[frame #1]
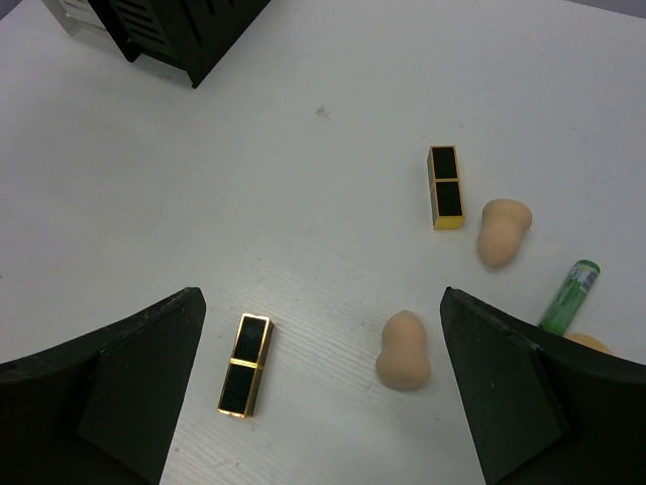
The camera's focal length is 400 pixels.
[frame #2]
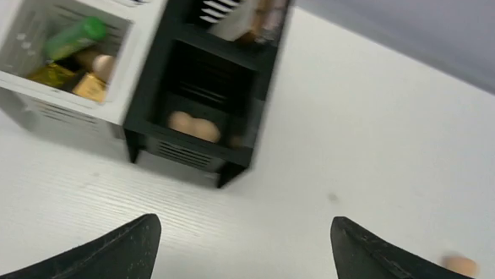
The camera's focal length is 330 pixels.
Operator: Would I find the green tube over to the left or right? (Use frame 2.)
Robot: left
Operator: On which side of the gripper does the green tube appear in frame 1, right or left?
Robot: right
